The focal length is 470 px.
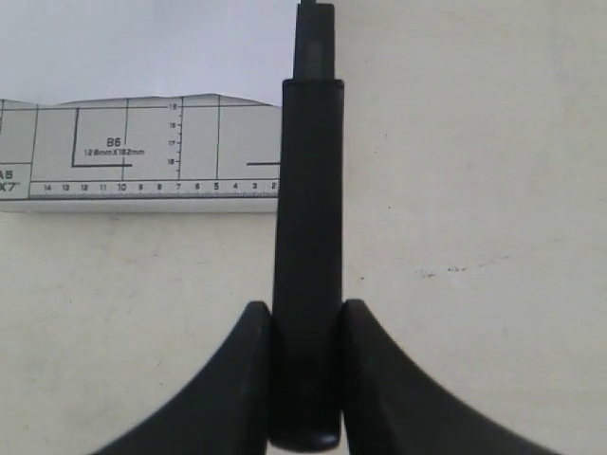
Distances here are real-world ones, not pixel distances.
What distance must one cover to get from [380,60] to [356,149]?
5.8 cm

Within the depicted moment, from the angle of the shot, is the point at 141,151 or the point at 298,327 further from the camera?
the point at 141,151

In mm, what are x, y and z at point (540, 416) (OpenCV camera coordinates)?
(126, 110, 249)

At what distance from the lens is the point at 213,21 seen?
0.258 metres

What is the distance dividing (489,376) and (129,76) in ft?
0.831

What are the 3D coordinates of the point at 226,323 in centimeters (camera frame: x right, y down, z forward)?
(-4.3, 6.6, 26.8)

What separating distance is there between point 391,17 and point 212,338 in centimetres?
22.1

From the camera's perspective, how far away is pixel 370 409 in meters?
0.072

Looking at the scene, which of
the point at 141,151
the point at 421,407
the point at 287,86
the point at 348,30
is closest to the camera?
the point at 421,407

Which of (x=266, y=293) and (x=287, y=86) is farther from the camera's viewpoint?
(x=266, y=293)

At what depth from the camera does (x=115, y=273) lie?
0.910 feet

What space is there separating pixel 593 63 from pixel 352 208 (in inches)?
6.47

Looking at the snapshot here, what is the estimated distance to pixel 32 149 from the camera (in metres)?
0.253

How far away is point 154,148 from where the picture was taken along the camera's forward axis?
9.80 inches

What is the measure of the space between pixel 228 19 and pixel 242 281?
5.77 inches

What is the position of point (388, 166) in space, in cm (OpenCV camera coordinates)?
(5.1, -2.4, 27.6)

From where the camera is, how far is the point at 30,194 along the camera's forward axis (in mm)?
249

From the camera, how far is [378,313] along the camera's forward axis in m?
0.263

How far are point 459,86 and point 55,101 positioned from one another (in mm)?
229

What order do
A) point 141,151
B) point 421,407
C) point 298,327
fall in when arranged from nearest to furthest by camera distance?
1. point 421,407
2. point 298,327
3. point 141,151

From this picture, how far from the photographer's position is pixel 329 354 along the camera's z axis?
0.291ft

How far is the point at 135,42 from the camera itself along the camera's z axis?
0.258 meters

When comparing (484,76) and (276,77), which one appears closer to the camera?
(276,77)
